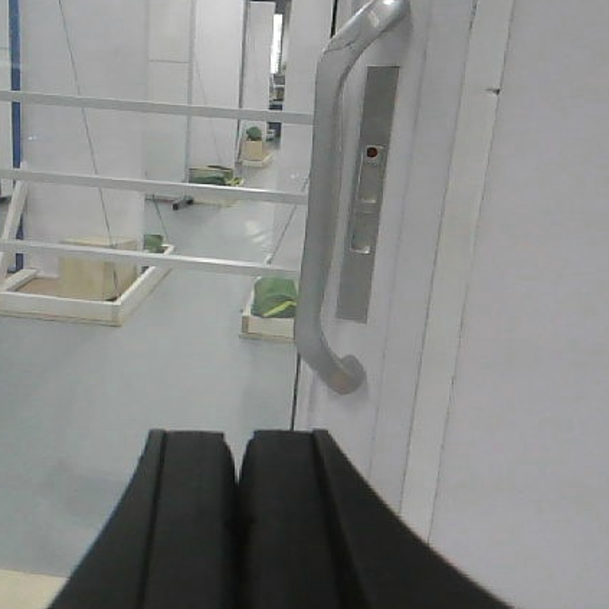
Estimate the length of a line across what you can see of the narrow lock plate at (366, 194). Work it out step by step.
Physical size ≈ 20.1 cm
Edges: (351, 319), (383, 66)
Apparent size = sqrt((383 - 351)^2 + (319 - 66)^2) = 255 px
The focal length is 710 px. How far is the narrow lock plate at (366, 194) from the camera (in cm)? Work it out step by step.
Depth = focal length * physical size / apparent size = 710 * 20.1 / 255 = 56.0 cm
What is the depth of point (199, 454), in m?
0.106
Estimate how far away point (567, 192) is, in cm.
55.8
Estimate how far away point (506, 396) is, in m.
0.608
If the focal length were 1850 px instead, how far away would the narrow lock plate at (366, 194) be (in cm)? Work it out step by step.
Depth = focal length * physical size / apparent size = 1850 * 20.1 / 255 = 145.8 cm
